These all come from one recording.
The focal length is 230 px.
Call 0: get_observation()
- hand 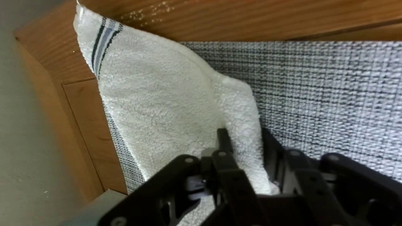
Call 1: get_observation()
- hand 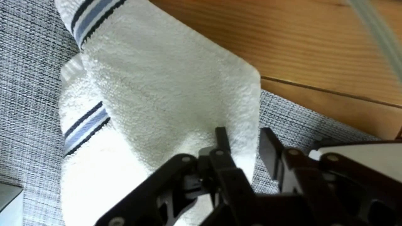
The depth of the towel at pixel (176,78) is 16.0 cm.
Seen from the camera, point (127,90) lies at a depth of 15.2 cm.
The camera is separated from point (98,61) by 15.0 cm.
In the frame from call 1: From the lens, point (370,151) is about 17.0 cm away.
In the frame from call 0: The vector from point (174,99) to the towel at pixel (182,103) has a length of 0.7 cm.
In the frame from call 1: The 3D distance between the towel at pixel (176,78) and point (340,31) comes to 14.2 cm.
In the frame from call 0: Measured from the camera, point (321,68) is 13.4 cm away.
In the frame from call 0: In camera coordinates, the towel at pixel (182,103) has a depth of 17.4 cm.
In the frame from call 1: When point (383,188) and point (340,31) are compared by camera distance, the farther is point (340,31).
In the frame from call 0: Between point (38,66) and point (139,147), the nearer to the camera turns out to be point (139,147).
